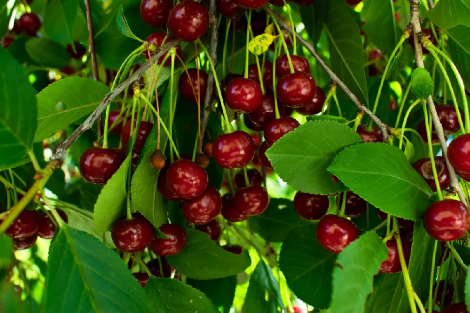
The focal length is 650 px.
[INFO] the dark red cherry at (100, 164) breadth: 0.021 meters.
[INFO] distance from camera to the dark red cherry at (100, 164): 0.291 meters.
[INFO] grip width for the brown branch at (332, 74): 0.003 meters.
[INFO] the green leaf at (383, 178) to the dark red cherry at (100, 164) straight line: 0.125 meters.
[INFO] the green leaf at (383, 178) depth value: 0.273 meters.
